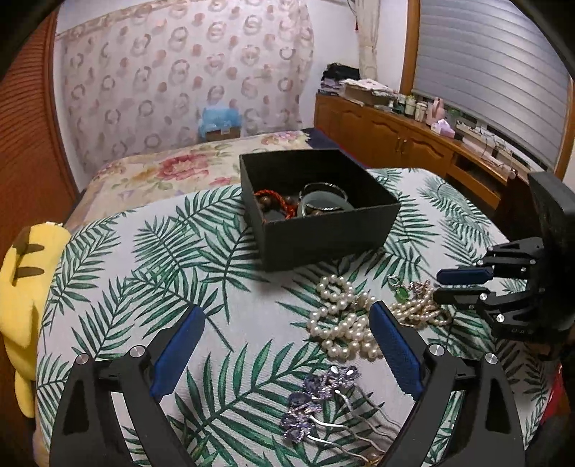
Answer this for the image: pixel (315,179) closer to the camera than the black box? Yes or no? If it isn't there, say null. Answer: No.
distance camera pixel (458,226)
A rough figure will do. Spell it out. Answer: Two hundred sixty-two millimetres.
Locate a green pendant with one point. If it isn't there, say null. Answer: (401,294)
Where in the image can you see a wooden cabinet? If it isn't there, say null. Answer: (395,136)
